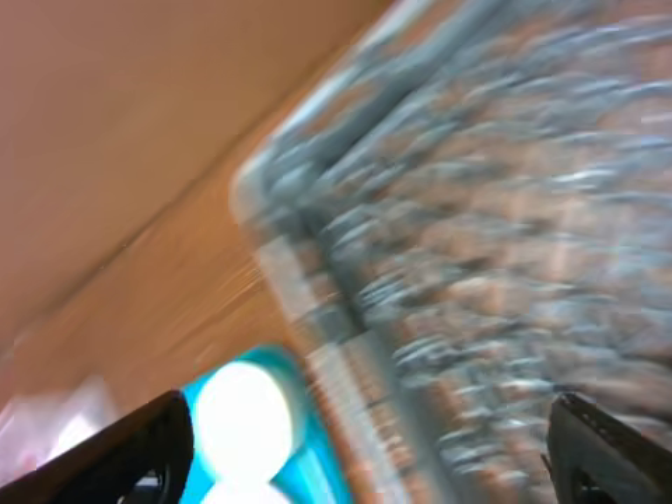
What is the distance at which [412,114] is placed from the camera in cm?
38.4

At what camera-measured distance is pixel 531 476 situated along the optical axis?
0.342 meters

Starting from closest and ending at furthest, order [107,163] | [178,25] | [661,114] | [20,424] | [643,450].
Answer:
1. [643,450]
2. [661,114]
3. [178,25]
4. [107,163]
5. [20,424]

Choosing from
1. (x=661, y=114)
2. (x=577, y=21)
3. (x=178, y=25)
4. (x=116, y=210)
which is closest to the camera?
(x=661, y=114)

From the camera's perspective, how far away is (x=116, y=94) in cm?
40.6

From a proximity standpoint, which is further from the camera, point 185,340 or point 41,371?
point 41,371

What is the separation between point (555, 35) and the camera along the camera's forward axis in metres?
0.318

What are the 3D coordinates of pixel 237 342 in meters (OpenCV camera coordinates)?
(-0.114, 0.105, 0.539)

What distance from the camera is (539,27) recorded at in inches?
12.77

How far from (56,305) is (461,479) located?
71.4 centimetres

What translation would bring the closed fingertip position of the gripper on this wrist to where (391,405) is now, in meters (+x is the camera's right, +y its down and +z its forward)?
(0.036, 0.081, 0.247)

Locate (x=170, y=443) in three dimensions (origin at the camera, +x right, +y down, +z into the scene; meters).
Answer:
(-0.031, 0.036, 0.088)

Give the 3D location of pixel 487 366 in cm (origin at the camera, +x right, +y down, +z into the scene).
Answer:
(12.3, 9.2, 35.8)

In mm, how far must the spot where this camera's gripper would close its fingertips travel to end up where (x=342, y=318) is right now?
267

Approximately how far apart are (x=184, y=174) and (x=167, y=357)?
0.796 feet

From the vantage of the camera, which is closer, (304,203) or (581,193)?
(581,193)

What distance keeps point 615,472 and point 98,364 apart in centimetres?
77.3

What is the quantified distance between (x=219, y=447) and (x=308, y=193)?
0.272 meters

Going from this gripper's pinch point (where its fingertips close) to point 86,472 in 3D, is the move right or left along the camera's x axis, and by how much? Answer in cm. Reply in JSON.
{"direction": "left", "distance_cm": 4.1}

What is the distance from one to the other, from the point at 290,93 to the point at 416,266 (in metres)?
0.239

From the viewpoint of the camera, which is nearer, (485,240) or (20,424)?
(485,240)

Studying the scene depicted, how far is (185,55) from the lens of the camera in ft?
1.294

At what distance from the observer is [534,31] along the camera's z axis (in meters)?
0.326

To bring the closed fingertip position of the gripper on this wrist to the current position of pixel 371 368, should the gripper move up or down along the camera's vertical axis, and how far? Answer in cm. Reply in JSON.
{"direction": "down", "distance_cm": 5.6}

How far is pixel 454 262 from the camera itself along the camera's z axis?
14.95 inches

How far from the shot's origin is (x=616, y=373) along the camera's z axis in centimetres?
30.5

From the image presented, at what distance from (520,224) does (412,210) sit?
9.4 cm
